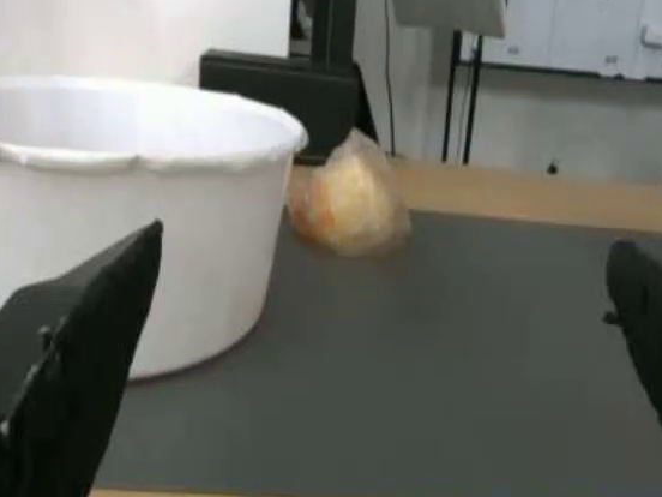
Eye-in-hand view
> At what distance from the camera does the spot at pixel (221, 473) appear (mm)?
266 millimeters
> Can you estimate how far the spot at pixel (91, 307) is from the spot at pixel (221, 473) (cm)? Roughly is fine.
18 centimeters
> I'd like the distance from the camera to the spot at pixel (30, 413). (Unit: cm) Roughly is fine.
8 centimeters
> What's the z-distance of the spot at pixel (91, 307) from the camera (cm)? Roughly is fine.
10 centimeters
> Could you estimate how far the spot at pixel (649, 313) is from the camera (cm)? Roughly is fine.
11 centimeters
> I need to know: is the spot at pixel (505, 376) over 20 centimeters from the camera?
yes
